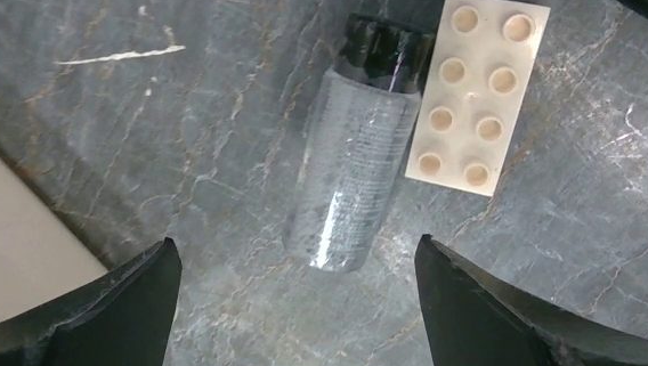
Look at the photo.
**Question:** At what distance from the camera does point column 350, row 115 appear? (Unit: centimetres) Round it. Leave out the unit.
**Answer:** 16

**Question:** Tell me the distance from the viewpoint to point column 181, row 217. (Unit: centimetres) Round it. Leave out the unit.
**Answer:** 23

**Question:** How far does point column 151, row 208 lie from the point of view of this shot? (Unit: centimetres) Round it. Leave out the unit.
**Answer:** 24

**Question:** Which object has the greater depth, point column 236, row 205 or point column 508, row 41?
**Answer:** point column 236, row 205

**Question:** Would you say point column 223, row 98 sits under 50 cm away from the camera?
**Answer:** yes

**Question:** Estimate the camera's range to point column 130, row 98. (Unit: centimetres) Round it. Leave out the unit.
**Answer:** 22

